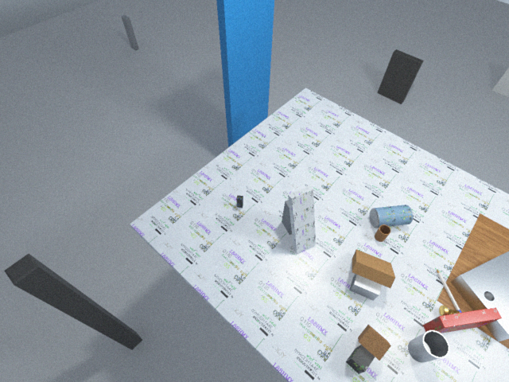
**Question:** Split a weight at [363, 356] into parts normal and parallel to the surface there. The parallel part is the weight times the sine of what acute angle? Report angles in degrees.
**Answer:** 0°

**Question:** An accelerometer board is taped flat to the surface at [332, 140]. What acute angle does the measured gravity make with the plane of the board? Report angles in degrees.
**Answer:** 90°

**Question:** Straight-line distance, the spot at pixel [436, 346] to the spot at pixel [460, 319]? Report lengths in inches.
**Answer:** 4 in

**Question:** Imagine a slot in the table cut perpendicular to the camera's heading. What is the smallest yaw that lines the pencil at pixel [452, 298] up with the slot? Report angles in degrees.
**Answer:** 80°

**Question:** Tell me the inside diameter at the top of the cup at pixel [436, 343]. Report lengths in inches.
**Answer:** 2 in

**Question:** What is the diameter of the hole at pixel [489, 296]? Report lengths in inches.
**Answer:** 1 in

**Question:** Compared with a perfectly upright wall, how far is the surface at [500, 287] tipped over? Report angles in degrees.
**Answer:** 90°

